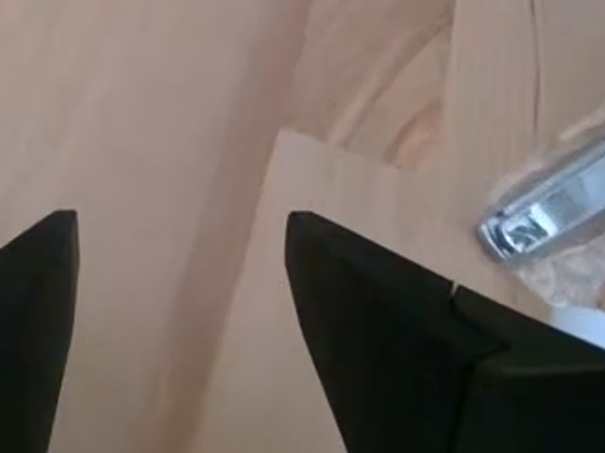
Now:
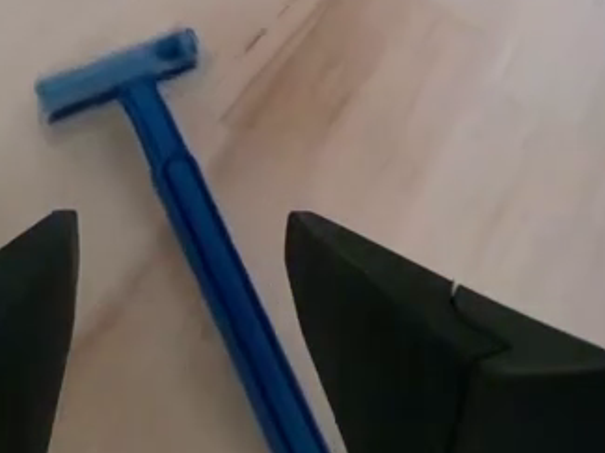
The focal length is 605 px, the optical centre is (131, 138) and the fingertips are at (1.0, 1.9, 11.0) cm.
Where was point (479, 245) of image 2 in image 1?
[42, 45]
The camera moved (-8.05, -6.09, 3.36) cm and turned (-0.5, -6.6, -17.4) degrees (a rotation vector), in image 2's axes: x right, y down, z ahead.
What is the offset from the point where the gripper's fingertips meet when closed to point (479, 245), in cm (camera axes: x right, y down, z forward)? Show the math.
Match in image 1: (42, 45)
Lens distortion: small
With the camera's turn undone = (42, 45) rotated by (0.5, 6.6, 17.4) degrees = (144, 29)
Disparity in x = 144 - 479 = -335 px
Pixels from centre = 144 - 131 = 13 px
Depth = (focal length × move right - pixels from centre × move ahead) / disparity = (605 × (-8.05) - 13 × 3.36) / (-335) = (-4870.25 - 43.68) / (-335) = -4913.93 / (-335) = 14.7 cm
Right of the camera = (x - centre x) × depth / focal length = (479 - 131) × 14.7 / 605 = 8.5 cm
Down from the camera = (y - centre y) × depth / focal length = (245 - 138) × 14.7 / 605 = 2.6 cm
From the fingertips = (right, down, depth) - fingertips = (8.5, 2.6, 14.7) - (1.0, 1.9, 11.0) = (7.5, 0.7, 3.7) cm
Would the fingertips close on that exact spot? no
